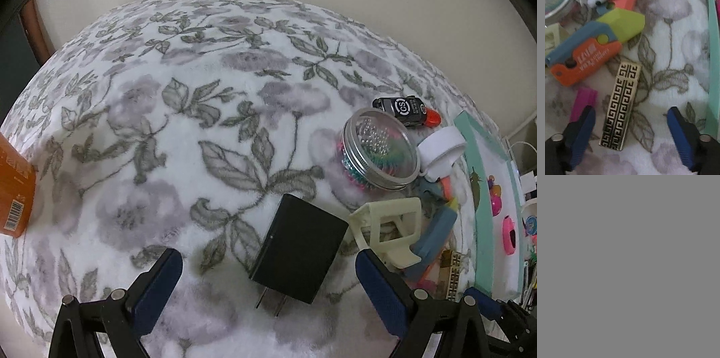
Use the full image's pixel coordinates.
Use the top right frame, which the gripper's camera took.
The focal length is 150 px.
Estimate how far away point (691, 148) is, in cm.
6.7
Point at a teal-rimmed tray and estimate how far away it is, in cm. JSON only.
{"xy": [713, 48], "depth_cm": 12.9}
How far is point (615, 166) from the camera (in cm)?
12.3
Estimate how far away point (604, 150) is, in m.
0.129
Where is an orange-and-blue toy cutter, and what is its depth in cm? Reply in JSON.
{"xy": [593, 52], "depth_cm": 13.4}
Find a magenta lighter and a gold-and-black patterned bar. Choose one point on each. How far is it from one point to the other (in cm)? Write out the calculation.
Magenta lighter: at (583, 100), depth ≈ 13.5 cm
Gold-and-black patterned bar: at (621, 104), depth ≈ 12.5 cm
Gap across the image ≈ 3.7 cm
Depth gap = 13.5 - 12.5 = 1.0 cm
Distance = √(gap across the image² + depth gap²) = √(3.7² + 1.0²) = 3.8 cm
